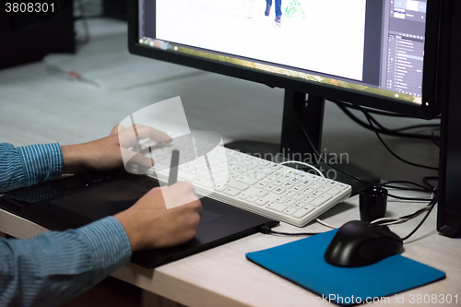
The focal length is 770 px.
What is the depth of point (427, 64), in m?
1.17
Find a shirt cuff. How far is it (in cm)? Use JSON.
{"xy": [107, 245], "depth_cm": 102.8}
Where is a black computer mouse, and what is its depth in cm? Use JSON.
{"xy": [361, 244], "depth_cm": 103.5}
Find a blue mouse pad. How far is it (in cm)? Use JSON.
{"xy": [338, 277], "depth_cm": 100.6}
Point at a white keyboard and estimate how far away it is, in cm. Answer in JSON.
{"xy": [248, 181], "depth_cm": 124.1}
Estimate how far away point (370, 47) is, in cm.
124.3
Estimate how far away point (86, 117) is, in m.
1.67
